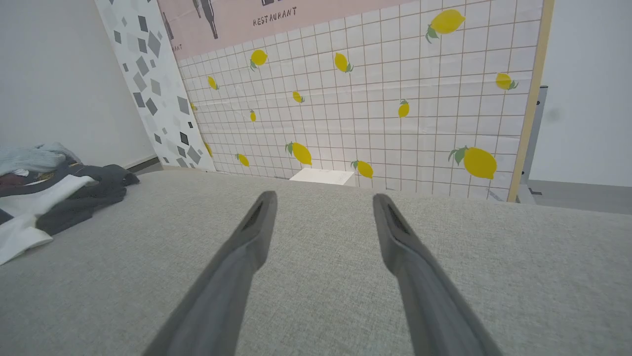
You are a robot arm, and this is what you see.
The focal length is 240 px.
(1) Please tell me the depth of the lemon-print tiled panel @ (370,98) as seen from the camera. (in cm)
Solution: 75.4 centimeters
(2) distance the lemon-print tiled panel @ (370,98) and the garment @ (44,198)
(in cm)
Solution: 74.9 centimeters
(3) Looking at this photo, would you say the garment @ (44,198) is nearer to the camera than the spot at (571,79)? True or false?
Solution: true
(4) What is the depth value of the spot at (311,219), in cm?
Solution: 26.3 centimeters
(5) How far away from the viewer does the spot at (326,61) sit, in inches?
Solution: 30.4 inches
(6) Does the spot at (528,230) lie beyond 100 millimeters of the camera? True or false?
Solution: true
